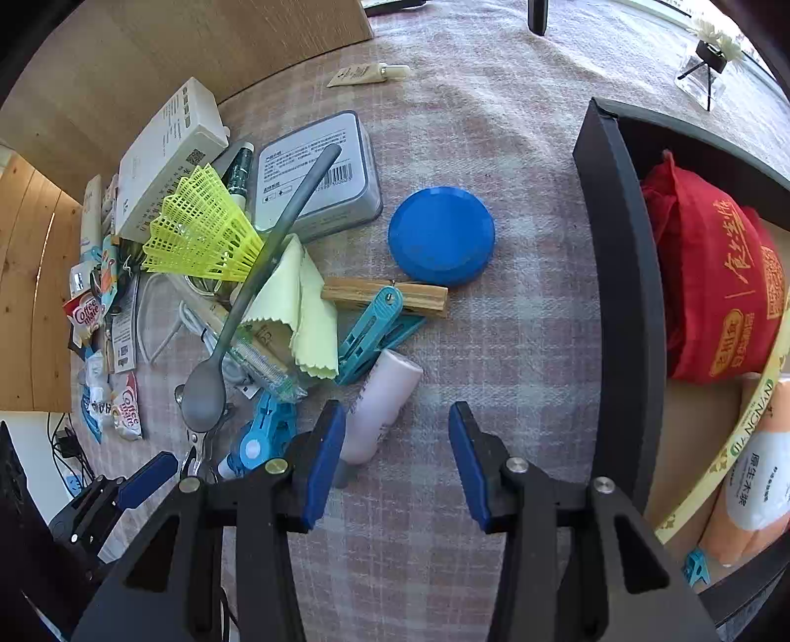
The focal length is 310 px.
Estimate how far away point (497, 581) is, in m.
0.116
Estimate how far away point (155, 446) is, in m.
0.189
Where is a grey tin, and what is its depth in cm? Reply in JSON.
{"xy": [353, 202], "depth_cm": 13.3}
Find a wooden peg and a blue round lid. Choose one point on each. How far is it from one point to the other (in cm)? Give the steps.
Wooden peg: pixel (427, 299), depth ≈ 12.7 cm
Blue round lid: pixel (441, 242), depth ≈ 12.9 cm
Difference in the image plane ≈ 2.6 cm
Depth difference = 12.9 - 12.7 = 0.2 cm
Total distance = √(difference in the image plane² + depth difference²) = √(2.6² + 0.2²) = 2.6 cm
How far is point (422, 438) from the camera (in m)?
0.136
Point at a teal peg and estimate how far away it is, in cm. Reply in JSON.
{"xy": [375, 328], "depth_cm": 12.3}
